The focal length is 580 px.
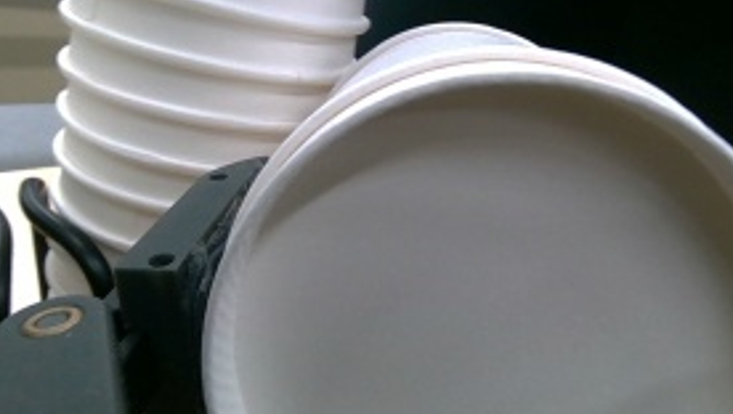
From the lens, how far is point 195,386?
79mm

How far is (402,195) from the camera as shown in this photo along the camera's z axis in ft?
0.248

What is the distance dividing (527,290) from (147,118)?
116 millimetres

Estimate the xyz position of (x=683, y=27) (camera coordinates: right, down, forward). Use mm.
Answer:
(560, -316, 961)

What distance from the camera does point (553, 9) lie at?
3.806 ft

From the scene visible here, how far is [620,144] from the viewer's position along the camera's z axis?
0.234 feet

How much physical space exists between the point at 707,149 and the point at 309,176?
0.163 feet

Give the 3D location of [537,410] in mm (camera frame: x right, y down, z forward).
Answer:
(24, 28, 80)

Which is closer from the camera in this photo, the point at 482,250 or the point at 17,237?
the point at 482,250

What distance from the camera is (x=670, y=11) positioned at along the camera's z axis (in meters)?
0.975

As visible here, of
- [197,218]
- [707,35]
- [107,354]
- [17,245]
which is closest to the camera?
[107,354]

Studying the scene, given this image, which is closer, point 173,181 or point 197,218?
point 197,218

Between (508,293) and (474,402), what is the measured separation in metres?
0.017

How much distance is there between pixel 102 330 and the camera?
70 millimetres

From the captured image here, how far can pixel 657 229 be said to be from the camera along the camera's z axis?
0.074 m

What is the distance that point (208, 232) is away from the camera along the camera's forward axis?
0.274ft

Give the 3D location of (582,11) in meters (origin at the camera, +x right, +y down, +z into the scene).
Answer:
(0.434, -0.391, 1.110)

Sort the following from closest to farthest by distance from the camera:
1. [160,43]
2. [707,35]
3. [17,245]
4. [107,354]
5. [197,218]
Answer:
[107,354] → [197,218] → [160,43] → [17,245] → [707,35]

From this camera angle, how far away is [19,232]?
40.0cm

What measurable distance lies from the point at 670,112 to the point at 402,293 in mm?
41

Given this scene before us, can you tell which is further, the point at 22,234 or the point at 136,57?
the point at 22,234

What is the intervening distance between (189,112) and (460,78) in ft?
0.331
